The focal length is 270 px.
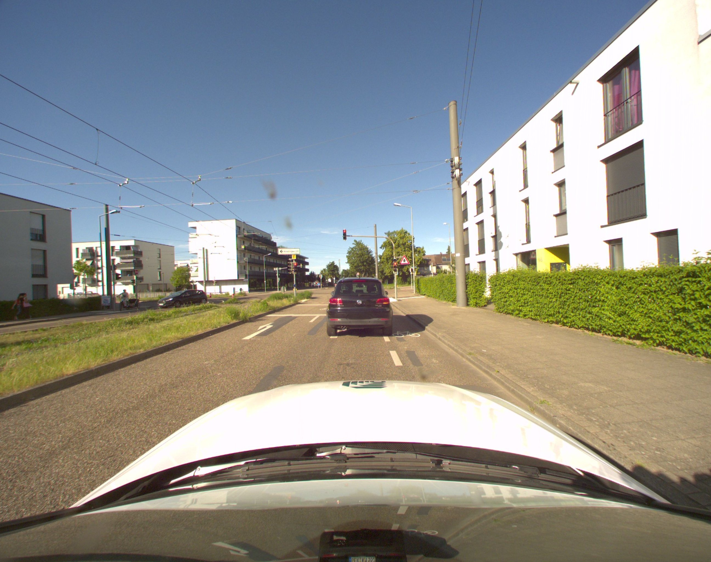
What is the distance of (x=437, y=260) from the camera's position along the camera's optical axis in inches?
2968

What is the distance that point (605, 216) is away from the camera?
954cm

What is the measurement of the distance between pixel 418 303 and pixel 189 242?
60832mm

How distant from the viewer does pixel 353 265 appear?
230ft

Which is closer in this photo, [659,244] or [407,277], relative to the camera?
[659,244]

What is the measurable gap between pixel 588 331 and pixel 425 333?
3.79 m

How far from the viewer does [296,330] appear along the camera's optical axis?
837 cm

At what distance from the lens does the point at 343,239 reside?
70.9 feet

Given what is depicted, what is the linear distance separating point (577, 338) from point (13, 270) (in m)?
34.0

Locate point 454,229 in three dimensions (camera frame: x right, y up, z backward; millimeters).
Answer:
(4598, 2409, -13002)

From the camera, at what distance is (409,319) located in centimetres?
1062

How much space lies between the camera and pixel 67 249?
78.4 ft

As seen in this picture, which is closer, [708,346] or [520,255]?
[708,346]

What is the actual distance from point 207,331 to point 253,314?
3.63m

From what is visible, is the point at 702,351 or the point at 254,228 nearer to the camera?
the point at 702,351

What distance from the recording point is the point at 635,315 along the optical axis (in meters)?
5.14

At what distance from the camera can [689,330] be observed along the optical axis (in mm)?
4313

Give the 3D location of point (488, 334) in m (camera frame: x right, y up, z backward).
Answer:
(3.14, -1.34, -6.50)

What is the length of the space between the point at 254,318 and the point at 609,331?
37.1 feet

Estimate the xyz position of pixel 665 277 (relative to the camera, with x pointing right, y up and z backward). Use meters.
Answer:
(5.25, 0.03, -4.59)

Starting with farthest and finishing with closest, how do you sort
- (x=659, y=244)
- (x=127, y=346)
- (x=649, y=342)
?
(x=659, y=244) > (x=127, y=346) > (x=649, y=342)

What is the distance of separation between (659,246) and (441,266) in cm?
6780

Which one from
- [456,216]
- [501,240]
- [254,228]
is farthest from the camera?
[254,228]
